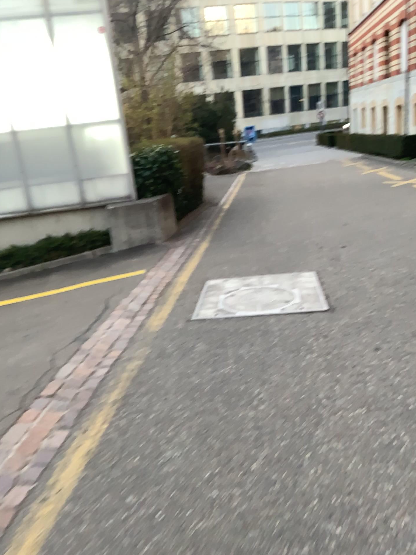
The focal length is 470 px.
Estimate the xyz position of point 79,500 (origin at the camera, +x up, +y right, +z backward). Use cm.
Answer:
(-94, -55, -201)

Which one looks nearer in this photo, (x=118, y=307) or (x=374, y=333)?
(x=374, y=333)

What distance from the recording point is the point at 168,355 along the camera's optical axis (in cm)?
327

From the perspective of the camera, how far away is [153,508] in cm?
190

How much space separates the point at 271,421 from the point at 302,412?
17cm

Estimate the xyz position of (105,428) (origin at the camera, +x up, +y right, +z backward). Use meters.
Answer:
(-0.80, -0.55, -2.50)

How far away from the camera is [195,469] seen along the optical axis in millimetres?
2105

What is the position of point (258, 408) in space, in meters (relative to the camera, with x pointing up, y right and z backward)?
(-0.69, 0.27, -2.51)

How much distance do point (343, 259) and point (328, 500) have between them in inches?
132

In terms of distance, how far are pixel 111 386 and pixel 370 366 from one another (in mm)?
1571

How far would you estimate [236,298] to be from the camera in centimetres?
414

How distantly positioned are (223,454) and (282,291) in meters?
2.19

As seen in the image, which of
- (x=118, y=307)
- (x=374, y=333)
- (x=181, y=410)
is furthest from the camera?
(x=118, y=307)

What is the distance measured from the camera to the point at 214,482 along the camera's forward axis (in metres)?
2.00

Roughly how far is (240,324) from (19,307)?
2509 mm

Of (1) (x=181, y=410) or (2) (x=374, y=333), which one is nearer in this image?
(1) (x=181, y=410)

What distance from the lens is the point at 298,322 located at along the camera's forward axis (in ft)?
11.6

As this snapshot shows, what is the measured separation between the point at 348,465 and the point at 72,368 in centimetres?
192

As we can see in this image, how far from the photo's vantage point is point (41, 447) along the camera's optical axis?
2.38m

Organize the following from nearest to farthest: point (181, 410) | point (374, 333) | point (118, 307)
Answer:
point (181, 410), point (374, 333), point (118, 307)

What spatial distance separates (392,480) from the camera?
6.19 ft

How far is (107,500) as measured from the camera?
1986mm
